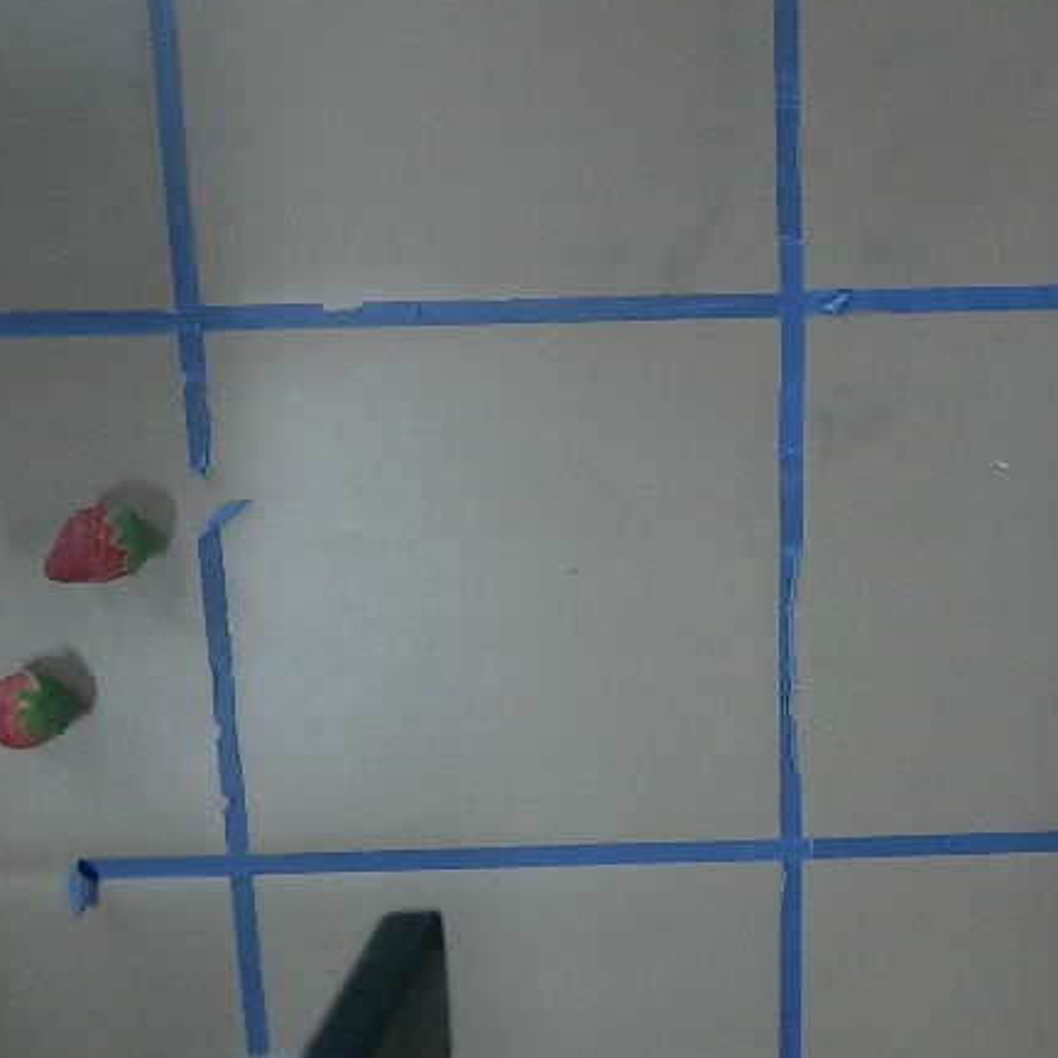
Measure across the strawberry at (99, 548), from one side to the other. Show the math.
Real size ~ 3.0 cm
Edge pixels: (99, 505), (99, 581)
Apparent size = 581 - 505 = 76 px
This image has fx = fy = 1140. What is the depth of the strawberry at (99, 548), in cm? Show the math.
Distance from the camera = focal length * real size / apparent size = 1140 * 3.0 / 76 = 45.0 cm
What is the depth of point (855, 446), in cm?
47.5
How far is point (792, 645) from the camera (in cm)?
49.1
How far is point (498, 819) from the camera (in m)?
0.504
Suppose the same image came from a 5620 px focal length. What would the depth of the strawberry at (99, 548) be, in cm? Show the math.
Distance from the camera = focal length * real size / apparent size = 5620 * 3.0 / 76 = 221.8 cm
